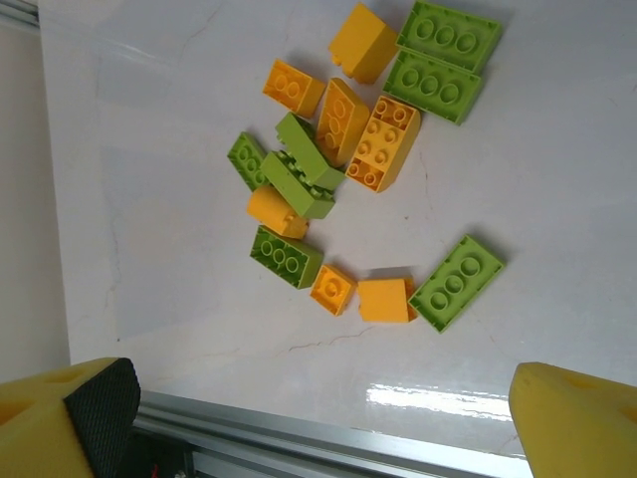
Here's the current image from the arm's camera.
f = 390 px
If this image were a map with north pointing down, which of the lime green lego at column 461, row 39 or the green brick at column 470, row 268 would lie further north?
the green brick
To keep the lime green lego at column 461, row 39 in view, which half of the photo should you cover, the left or right?
left
Would shifting the gripper to the left, as the camera sees it, shrink its sideways misalignment with the lime green lego at column 461, row 39?
no
